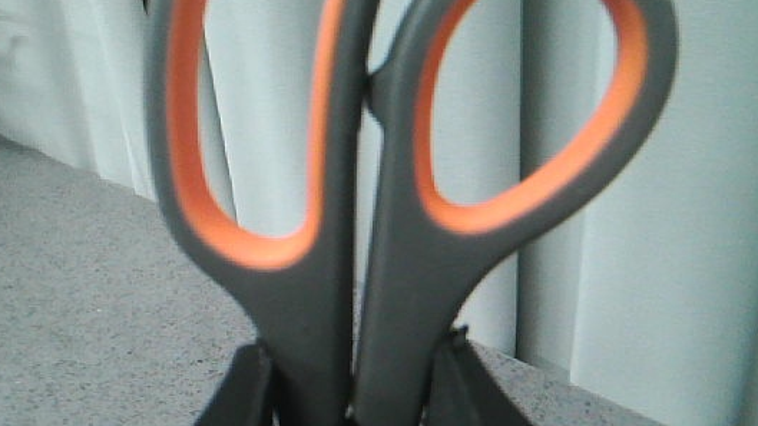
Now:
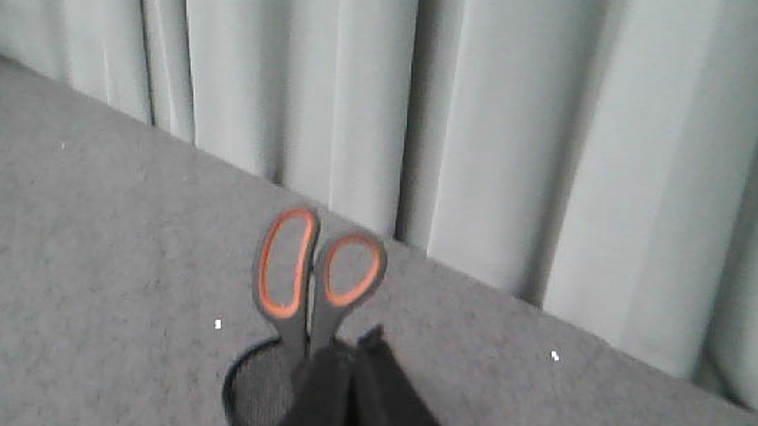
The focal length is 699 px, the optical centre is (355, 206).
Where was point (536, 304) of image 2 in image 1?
out of view
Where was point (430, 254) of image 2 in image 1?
[576, 385]
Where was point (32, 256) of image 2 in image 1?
out of view
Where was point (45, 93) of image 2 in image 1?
[62, 186]
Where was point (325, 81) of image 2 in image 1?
hidden
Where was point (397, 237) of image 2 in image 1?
[519, 350]
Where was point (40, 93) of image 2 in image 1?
[57, 187]
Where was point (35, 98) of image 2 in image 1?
[50, 193]
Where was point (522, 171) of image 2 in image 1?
[725, 260]
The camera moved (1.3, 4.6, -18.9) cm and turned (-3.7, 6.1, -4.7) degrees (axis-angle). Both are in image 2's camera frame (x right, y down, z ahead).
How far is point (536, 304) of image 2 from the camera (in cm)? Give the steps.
In image 1: out of view, so can't triangulate
Depth by eye ≈ 63.6 cm
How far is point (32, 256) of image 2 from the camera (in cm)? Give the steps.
In image 1: out of view, so can't triangulate
Depth by eye ≈ 60.3 cm
